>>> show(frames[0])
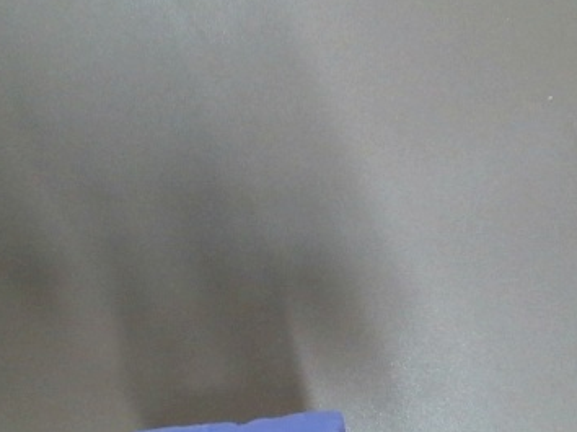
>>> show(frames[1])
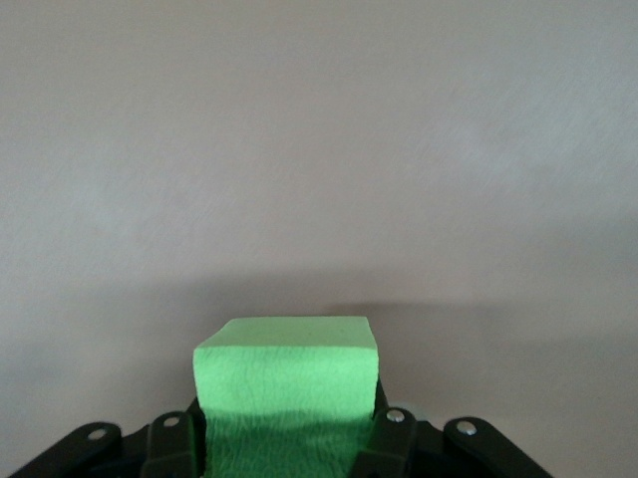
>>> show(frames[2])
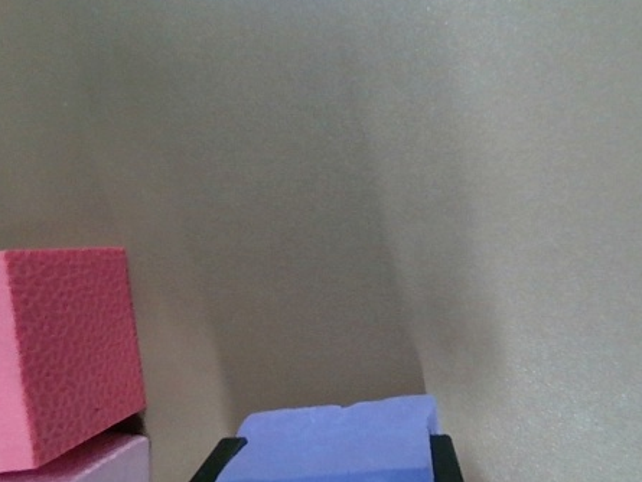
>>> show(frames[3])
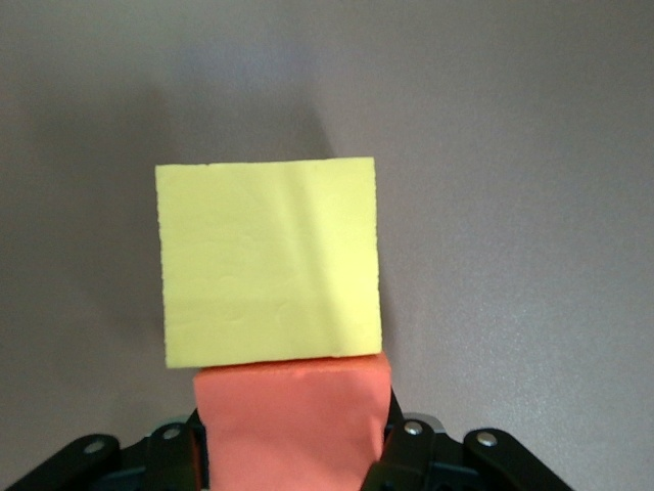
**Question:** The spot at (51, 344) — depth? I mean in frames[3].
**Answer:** approximately 7.3 in

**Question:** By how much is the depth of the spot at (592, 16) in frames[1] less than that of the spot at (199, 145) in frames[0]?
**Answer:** 3.3 in

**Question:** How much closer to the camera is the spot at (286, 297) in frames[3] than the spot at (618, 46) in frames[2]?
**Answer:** 2.5 in

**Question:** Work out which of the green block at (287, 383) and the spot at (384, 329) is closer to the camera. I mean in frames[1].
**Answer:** the green block at (287, 383)

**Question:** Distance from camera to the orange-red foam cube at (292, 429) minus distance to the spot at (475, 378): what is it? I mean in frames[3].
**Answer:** approximately -2.3 in

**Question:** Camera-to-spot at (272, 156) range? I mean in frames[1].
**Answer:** approximately 9.0 in

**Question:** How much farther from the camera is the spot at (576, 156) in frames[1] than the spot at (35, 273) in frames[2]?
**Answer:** 1.3 in

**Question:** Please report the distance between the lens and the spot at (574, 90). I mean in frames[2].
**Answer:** approximately 7.1 in

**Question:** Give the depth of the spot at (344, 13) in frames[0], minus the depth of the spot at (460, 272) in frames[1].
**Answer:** 2.8 in

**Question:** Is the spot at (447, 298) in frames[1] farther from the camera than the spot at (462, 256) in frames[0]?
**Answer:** no

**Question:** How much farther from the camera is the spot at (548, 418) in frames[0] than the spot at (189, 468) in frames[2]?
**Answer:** 1.9 in

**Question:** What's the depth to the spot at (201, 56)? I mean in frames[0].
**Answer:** approximately 11.1 in

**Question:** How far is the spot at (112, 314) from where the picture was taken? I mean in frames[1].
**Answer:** approximately 10.0 in

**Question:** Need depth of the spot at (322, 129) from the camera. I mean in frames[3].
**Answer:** approximately 6.9 in

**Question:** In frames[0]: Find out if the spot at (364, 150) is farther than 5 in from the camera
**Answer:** yes

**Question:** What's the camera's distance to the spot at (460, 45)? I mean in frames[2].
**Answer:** approximately 7.4 in

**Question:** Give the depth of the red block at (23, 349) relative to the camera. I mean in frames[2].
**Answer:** approximately 6.1 in

